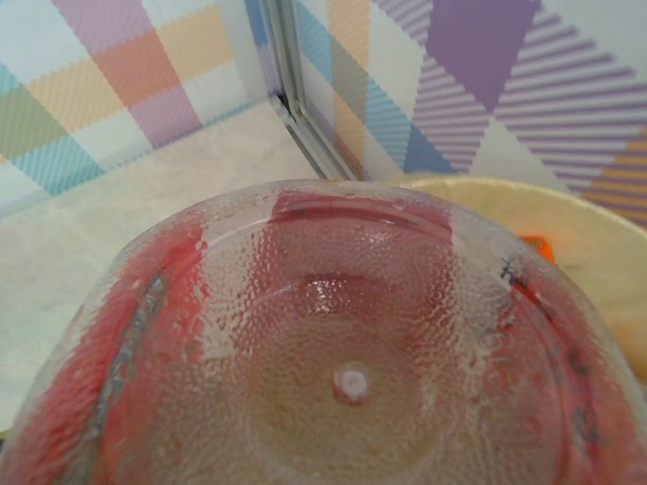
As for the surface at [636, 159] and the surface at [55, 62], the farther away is the surface at [55, 62].
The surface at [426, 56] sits 0.340 m from the camera.
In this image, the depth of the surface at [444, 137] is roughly 0.376 m.
